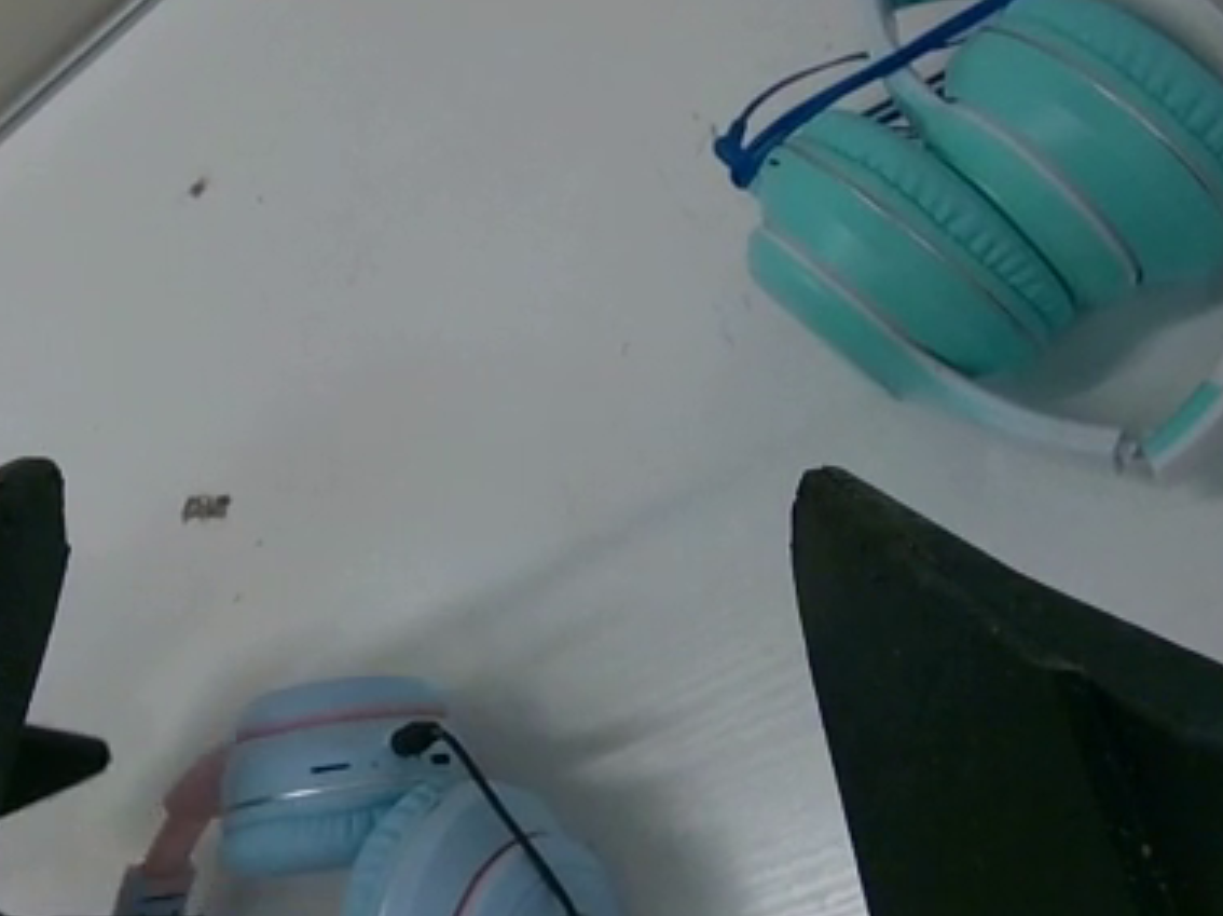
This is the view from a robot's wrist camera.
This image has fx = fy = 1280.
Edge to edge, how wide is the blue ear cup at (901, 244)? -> I'd say 5.2 centimetres.
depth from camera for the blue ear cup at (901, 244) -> I'd estimate 31.6 centimetres.
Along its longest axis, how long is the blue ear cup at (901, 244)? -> I'd guess 8.4 centimetres.
